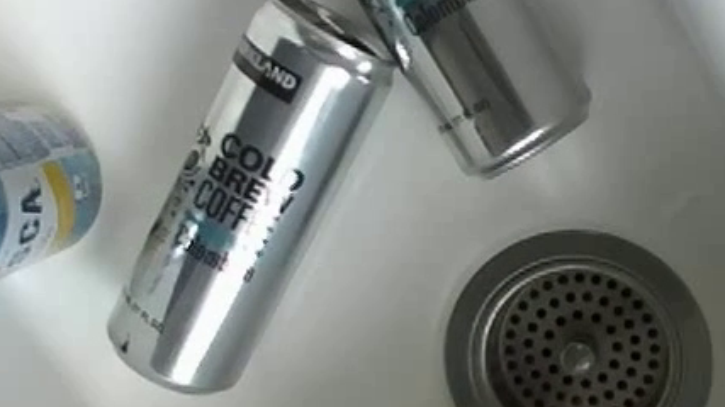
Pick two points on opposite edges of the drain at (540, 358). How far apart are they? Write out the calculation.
Physical span ≈ 11.4 cm
Edge pixels: (445, 358), (710, 358)
Apparent span = 710 - 445 = 265 px
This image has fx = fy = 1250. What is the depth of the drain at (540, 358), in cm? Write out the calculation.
Depth = focal length * physical span / apparent span = 1250 * 11.4 / 265 = 53.8 cm
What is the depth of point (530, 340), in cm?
53.8
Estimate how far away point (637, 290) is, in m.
0.53
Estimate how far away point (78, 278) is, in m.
0.53
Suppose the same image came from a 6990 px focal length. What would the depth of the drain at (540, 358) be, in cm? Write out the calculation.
Depth = focal length * physical span / apparent span = 6990 * 11.4 / 265 = 300.7 cm
